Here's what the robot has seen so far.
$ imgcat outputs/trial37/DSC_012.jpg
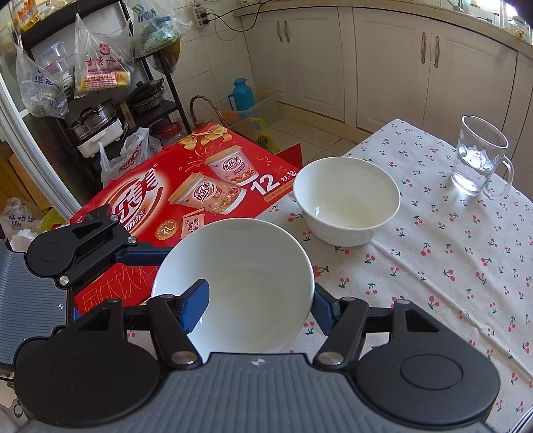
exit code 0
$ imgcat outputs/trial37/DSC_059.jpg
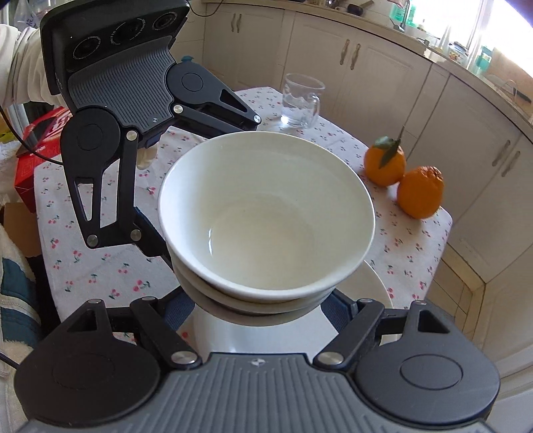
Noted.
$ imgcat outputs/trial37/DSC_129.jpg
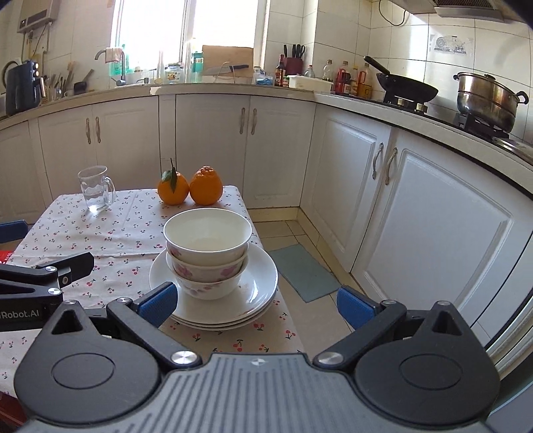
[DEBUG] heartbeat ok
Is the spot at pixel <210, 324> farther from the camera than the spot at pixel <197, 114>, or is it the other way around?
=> The spot at pixel <197, 114>
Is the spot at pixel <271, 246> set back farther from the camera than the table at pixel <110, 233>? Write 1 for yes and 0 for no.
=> 1
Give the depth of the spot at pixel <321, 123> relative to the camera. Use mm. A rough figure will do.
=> 1213 millimetres
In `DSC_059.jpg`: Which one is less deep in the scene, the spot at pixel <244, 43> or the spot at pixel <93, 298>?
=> The spot at pixel <93, 298>
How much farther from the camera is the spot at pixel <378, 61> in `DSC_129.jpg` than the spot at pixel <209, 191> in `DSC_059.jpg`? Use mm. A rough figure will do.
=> 1107 millimetres
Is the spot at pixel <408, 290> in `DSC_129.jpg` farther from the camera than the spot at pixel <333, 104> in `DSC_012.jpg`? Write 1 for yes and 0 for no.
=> 0
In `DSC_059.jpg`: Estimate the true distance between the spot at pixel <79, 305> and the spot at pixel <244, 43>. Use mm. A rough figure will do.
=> 1673 millimetres
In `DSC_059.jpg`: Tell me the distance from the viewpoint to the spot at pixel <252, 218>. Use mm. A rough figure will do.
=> 150 millimetres
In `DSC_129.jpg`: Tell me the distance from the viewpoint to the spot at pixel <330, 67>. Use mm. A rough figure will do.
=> 1281 millimetres
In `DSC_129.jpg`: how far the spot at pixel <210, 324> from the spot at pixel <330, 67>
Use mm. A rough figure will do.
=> 1601 millimetres
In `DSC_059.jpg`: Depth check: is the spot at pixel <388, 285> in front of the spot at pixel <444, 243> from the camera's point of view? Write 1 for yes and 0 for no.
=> 1
